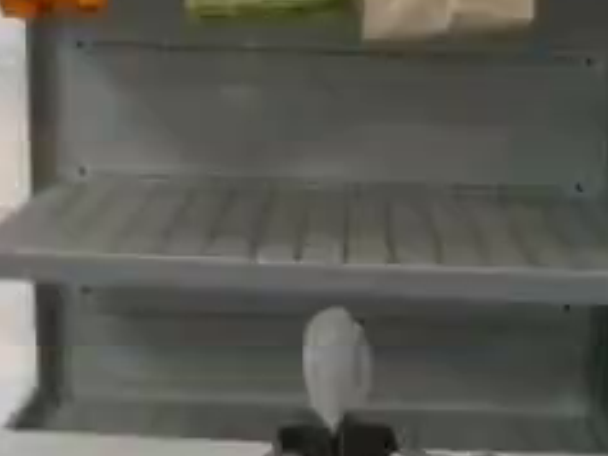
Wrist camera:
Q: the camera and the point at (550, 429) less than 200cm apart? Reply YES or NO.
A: YES
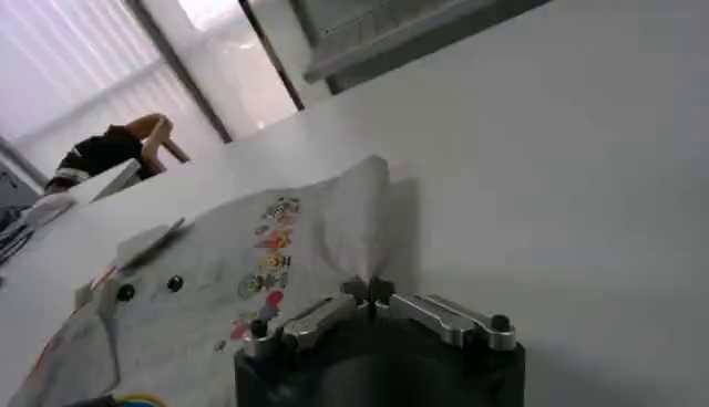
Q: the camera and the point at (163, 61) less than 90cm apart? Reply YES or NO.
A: NO
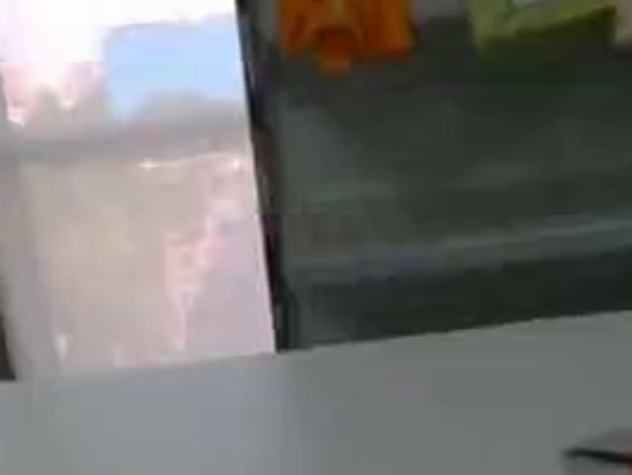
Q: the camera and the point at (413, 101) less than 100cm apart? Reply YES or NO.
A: NO
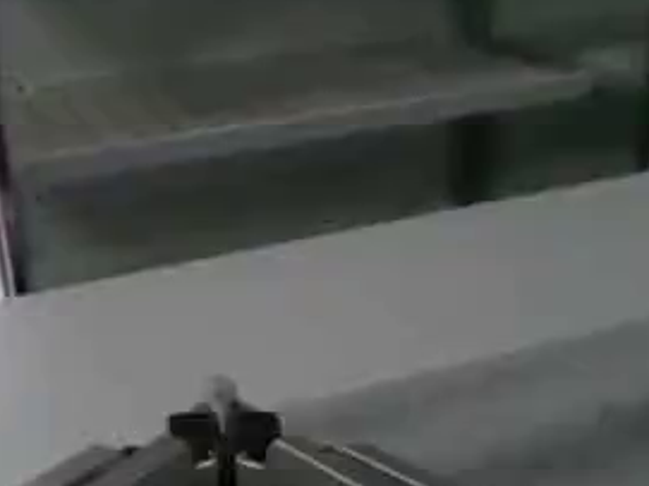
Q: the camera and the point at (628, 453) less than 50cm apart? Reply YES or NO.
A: YES
